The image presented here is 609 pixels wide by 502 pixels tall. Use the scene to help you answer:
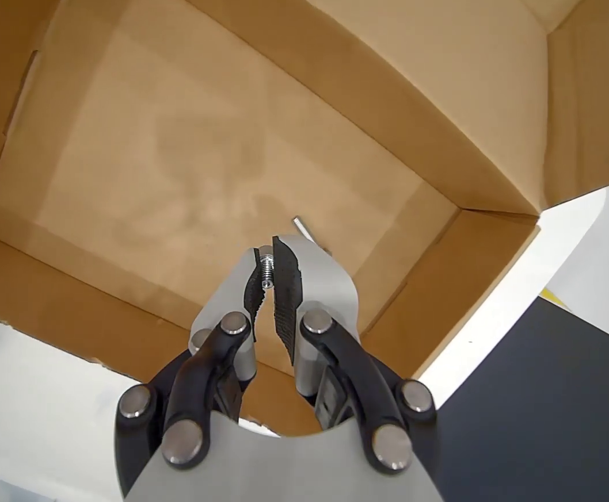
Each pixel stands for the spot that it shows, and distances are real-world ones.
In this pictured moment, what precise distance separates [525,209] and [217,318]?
0.621 ft

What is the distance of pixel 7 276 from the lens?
15.7cm

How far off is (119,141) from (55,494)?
1.280ft

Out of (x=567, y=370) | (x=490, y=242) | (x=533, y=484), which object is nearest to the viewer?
(x=490, y=242)

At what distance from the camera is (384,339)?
0.22 metres

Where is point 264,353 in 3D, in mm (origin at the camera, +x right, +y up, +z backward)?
(-38, -90, -238)

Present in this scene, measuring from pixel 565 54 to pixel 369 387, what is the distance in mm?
302

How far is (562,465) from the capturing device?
58.4cm

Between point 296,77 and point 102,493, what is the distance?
449mm

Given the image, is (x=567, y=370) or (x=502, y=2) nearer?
(x=502, y=2)

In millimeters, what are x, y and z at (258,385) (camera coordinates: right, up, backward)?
(-39, -106, -213)

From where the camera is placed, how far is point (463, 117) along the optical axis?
143 mm

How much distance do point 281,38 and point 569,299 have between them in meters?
1.69

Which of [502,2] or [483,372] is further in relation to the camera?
[483,372]

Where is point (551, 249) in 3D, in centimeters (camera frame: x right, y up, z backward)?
(22.8, 0.2, -25.4)

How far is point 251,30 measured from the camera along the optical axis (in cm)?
15.3

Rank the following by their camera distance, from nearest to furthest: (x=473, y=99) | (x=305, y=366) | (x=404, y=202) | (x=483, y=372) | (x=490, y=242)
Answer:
(x=305, y=366) → (x=473, y=99) → (x=490, y=242) → (x=404, y=202) → (x=483, y=372)

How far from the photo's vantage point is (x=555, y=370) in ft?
2.32

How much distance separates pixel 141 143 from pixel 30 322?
0.13 meters

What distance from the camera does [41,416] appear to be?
0.23 metres

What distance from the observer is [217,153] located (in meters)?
0.19

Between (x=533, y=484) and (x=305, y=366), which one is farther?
(x=533, y=484)

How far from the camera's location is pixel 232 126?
18.3 centimetres
